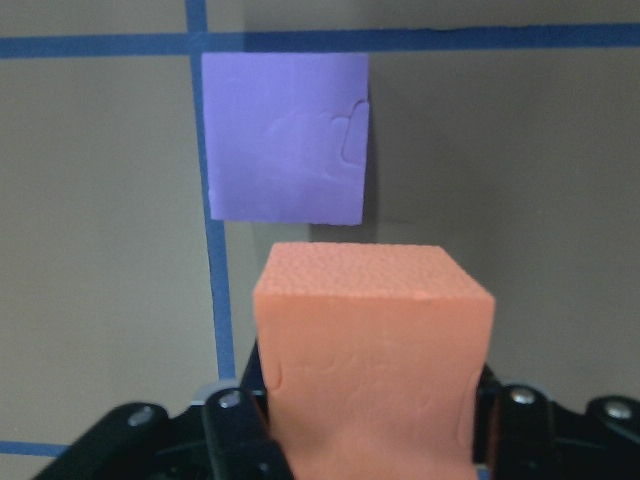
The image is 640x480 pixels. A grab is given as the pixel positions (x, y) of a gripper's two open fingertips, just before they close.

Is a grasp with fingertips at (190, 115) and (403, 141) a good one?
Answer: Yes

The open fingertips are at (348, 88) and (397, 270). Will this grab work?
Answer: No

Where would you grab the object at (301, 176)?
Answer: [[203, 133], [392, 136]]

